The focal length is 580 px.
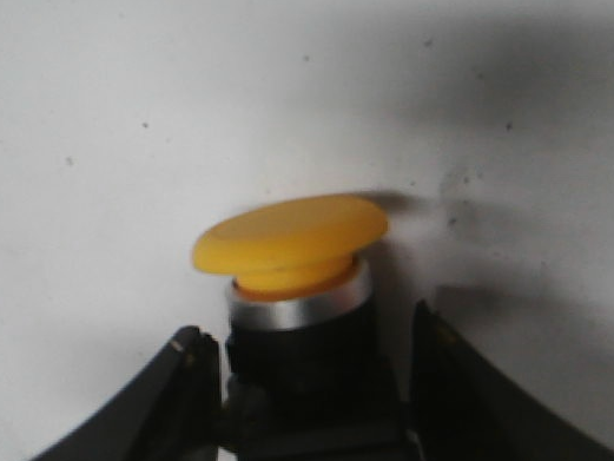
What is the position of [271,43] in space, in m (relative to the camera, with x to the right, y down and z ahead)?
(-0.007, -0.038, 0.118)

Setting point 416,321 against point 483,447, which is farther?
point 416,321

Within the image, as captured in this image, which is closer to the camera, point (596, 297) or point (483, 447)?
point (483, 447)

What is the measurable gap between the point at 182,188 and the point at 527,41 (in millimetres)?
77

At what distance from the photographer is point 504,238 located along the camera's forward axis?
11.9cm

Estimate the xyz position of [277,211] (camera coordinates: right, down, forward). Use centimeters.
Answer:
(-0.6, -0.4, 12.0)

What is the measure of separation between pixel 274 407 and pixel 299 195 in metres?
0.044

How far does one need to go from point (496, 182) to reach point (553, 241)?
0.64 inches

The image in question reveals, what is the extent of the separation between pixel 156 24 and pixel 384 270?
0.235 feet

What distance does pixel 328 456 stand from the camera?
4.18 inches

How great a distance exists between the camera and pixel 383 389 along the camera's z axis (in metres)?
0.106

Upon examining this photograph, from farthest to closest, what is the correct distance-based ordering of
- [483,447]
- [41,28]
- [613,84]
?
[41,28], [613,84], [483,447]

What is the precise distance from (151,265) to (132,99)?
0.126 ft

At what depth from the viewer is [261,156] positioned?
125mm

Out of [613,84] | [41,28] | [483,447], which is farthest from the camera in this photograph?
[41,28]

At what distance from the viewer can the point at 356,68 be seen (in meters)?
0.116

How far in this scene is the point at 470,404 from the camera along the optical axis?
3.34 inches

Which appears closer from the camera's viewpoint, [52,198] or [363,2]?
[363,2]

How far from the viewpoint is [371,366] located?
111mm

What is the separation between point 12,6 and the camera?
128 millimetres

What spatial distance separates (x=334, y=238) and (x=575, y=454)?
0.050 metres

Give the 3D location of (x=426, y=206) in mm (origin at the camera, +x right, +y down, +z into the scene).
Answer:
(25, -5, 120)

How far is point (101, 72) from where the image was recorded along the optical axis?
0.417ft
